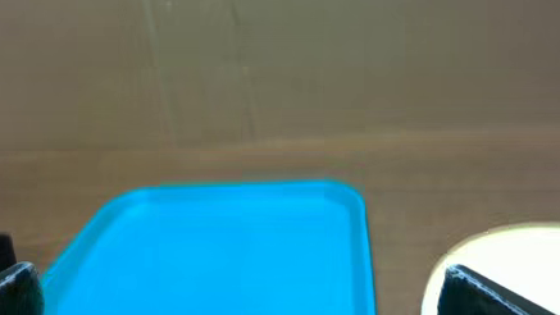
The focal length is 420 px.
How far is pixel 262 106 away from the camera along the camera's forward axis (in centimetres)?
64.5

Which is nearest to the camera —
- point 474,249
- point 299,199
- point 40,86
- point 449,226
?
point 474,249

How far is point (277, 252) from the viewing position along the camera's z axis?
0.401m

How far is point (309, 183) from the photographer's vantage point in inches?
19.00

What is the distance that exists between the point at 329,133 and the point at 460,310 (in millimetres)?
548

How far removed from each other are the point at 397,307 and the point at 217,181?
289mm

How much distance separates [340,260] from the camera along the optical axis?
1.251ft

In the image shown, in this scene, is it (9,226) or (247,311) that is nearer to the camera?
(247,311)

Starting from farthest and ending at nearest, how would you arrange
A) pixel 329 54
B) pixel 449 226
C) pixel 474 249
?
pixel 329 54, pixel 449 226, pixel 474 249

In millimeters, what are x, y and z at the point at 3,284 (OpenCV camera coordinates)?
(-54, 25, 77)

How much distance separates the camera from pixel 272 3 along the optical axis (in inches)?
22.53

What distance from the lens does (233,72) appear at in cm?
62.7

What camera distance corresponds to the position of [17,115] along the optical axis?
72.8 centimetres

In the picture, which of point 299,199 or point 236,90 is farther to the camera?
point 236,90

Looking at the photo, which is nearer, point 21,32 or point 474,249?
point 474,249

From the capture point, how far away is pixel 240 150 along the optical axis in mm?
625

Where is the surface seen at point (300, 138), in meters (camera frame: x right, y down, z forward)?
(0.029, -0.029, 0.631)

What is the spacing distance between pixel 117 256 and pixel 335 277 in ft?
0.731

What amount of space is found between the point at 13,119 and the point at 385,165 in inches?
26.35

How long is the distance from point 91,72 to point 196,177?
281 millimetres

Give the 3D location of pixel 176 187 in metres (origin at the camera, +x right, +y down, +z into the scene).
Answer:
(-0.130, 0.037, 0.511)

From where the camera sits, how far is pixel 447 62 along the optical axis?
57.3 centimetres

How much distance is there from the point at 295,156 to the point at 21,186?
0.424 m
